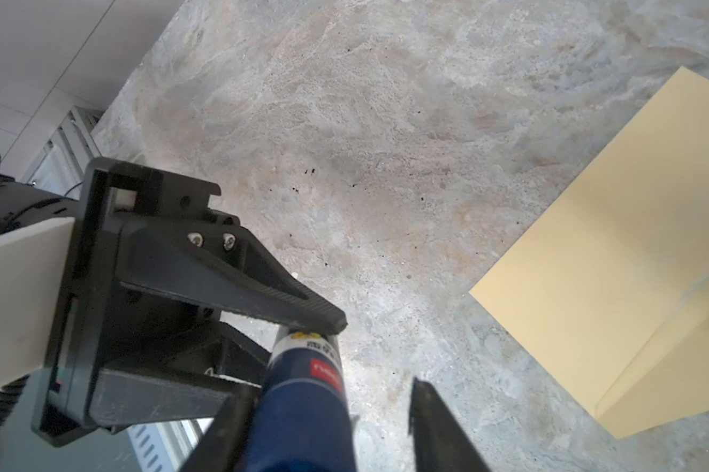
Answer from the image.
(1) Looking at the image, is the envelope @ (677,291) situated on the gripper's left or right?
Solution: Compared with the jaws, the envelope @ (677,291) is off to the right.
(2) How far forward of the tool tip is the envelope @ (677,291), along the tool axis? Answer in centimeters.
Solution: To be level with the envelope @ (677,291), the gripper must still advance 12.7 cm.
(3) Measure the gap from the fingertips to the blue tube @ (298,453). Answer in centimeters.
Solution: The distance from the fingertips to the blue tube @ (298,453) is 2.8 cm.
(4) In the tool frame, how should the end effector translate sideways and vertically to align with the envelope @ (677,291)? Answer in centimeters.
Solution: To line the gripper up with the envelope @ (677,291) in its own frame, it should move 23.6 cm to the right and 7.3 cm down.
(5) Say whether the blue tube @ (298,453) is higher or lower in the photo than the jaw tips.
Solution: In the photo, the blue tube @ (298,453) appears lower than the jaw tips.
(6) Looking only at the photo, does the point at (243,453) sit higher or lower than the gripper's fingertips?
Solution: In the photo, the point at (243,453) appears lower than the gripper's fingertips.
